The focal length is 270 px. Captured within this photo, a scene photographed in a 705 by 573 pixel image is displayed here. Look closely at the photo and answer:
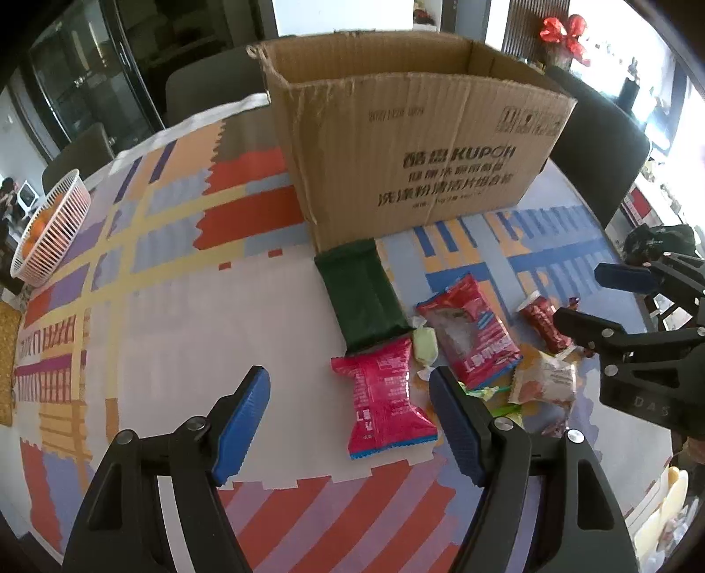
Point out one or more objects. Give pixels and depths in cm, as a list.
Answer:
- open cardboard box (410,168): 16.2 cm
- dark green packet (361,300): 20.1 cm
- pink packet (384,406): 15.0 cm

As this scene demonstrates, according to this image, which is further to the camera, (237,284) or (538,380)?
(237,284)

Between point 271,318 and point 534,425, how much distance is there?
228 mm

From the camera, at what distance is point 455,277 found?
0.217 m

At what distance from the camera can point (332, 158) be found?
13.8cm

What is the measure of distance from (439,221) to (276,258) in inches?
6.10

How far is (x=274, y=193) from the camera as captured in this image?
26.9cm

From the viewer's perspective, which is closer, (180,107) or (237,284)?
(237,284)

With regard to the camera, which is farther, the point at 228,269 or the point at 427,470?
the point at 228,269

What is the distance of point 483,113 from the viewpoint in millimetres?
126

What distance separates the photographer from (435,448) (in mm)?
162

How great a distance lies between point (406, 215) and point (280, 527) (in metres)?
0.263

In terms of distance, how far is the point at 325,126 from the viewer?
0.382 feet

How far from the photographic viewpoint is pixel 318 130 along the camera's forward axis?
118 millimetres

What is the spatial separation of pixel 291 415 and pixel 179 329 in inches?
5.01

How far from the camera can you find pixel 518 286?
211 mm

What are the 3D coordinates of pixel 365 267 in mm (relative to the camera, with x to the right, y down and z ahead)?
(13, -26, 214)

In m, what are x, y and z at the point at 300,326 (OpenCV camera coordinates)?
(-0.037, 0.021, 0.205)
